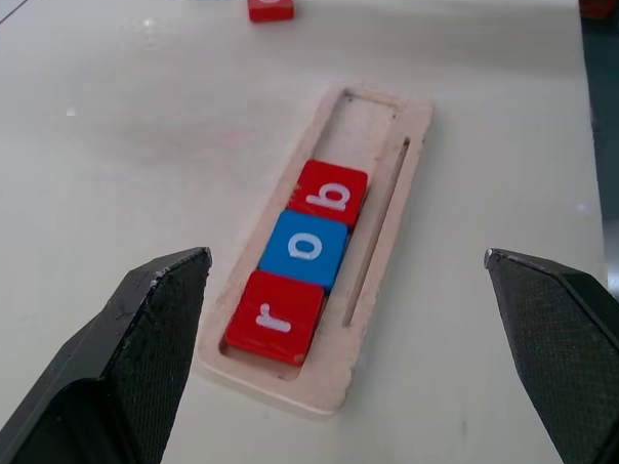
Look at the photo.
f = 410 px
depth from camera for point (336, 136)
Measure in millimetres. approx. 212 mm
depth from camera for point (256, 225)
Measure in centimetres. approx. 18.3 cm
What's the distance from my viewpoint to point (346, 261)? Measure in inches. approx. 6.7 in
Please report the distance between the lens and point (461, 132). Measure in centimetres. approx. 21.5 cm
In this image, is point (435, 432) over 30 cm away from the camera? no
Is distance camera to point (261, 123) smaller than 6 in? no
